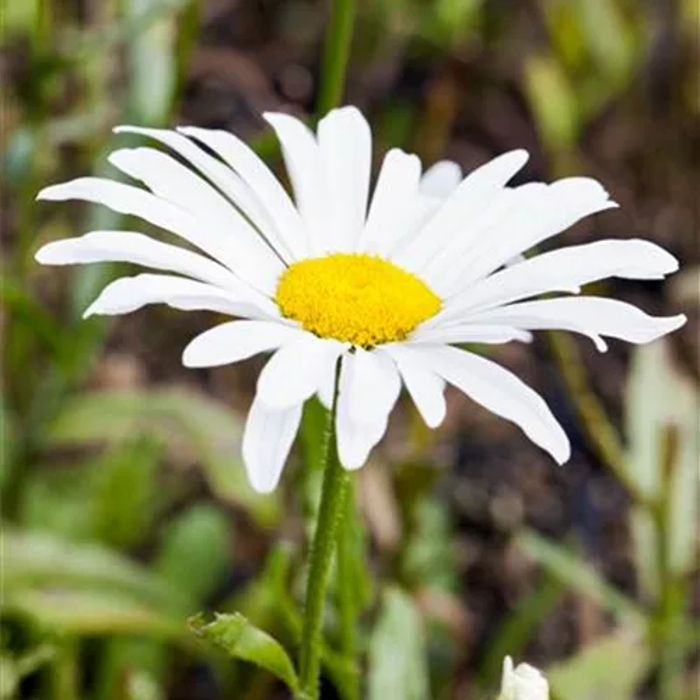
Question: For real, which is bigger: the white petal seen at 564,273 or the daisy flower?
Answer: The daisy flower is larger.

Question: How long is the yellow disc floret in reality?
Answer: I'd put the yellow disc floret at 1.8 centimeters.

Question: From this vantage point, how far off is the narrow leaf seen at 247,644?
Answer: Depth: 27.2 centimeters.

